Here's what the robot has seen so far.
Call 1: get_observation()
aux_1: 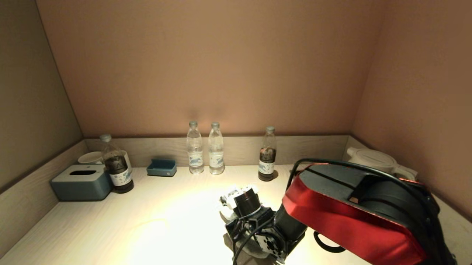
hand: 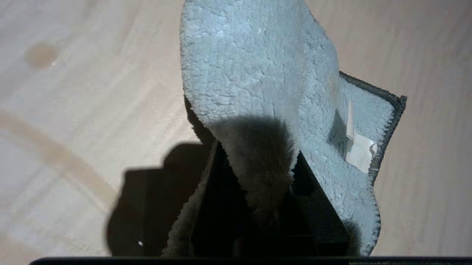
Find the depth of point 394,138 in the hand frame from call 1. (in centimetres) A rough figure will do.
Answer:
About 15 cm
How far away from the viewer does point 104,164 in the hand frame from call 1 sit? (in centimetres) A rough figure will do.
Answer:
About 11 cm
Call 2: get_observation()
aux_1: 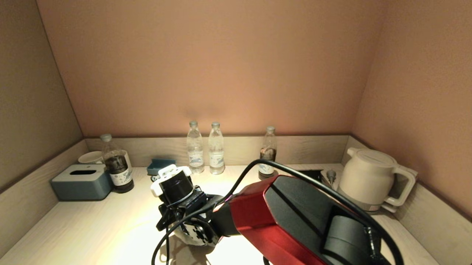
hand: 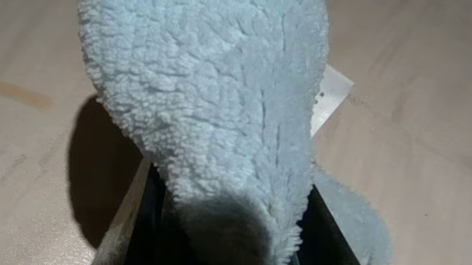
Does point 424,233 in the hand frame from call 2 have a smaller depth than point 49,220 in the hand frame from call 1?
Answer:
No
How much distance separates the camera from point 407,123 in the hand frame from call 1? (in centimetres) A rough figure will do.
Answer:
About 15 cm
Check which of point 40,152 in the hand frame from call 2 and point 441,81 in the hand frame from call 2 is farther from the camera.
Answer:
Point 441,81 in the hand frame from call 2
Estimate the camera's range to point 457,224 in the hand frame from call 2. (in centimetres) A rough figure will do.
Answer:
About 25 cm
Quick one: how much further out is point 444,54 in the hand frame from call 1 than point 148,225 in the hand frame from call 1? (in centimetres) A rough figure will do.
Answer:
About 5 cm
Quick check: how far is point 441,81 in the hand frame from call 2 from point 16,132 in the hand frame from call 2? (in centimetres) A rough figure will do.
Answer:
About 24 cm
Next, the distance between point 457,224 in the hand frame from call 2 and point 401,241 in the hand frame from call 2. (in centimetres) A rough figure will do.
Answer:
About 3 cm
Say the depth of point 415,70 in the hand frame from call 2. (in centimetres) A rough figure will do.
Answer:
About 29 cm
